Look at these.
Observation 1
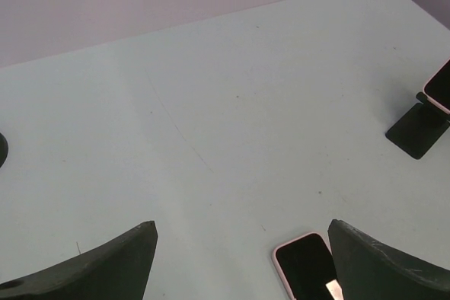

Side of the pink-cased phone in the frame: right.
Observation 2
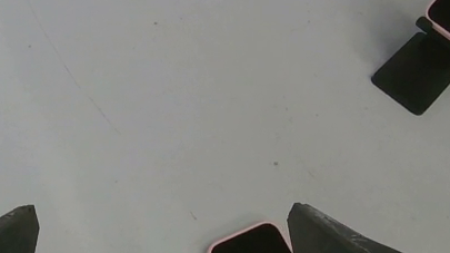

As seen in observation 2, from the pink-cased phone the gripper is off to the left.
